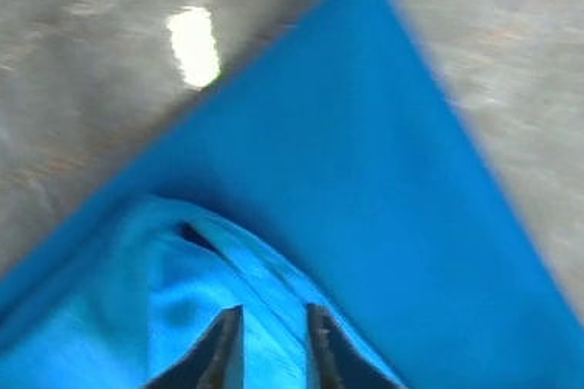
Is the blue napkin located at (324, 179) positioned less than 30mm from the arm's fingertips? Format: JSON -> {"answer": false}
